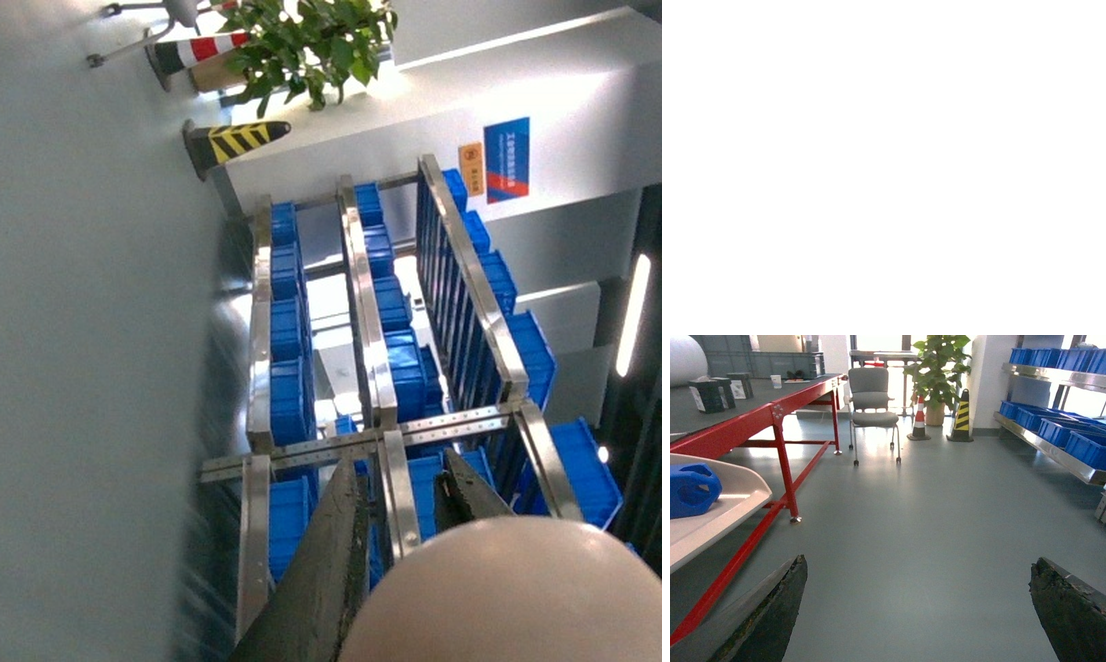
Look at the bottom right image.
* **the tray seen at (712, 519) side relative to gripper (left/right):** left
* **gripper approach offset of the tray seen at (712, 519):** 0.152 metres
